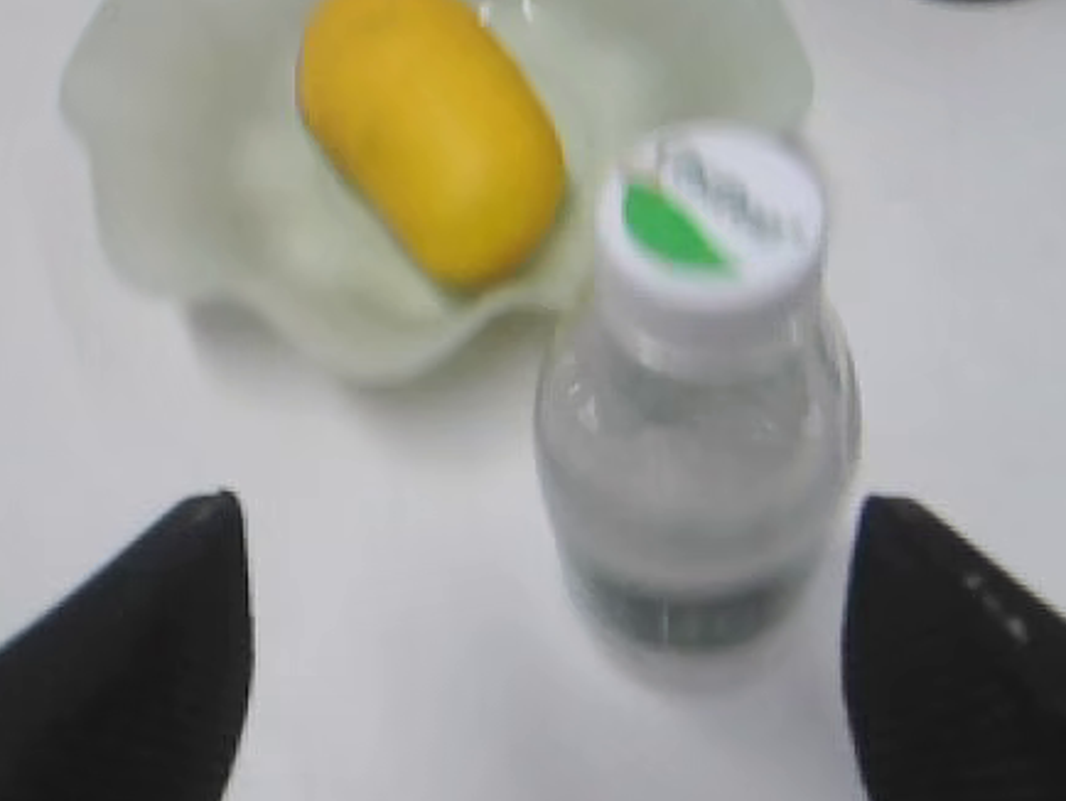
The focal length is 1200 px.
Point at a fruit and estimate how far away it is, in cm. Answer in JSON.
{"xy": [413, 99], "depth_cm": 33.5}
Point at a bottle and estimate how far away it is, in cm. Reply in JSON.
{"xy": [698, 406], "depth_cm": 18.3}
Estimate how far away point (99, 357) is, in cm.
35.8
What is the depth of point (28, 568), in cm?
32.3
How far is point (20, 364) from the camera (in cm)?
35.9
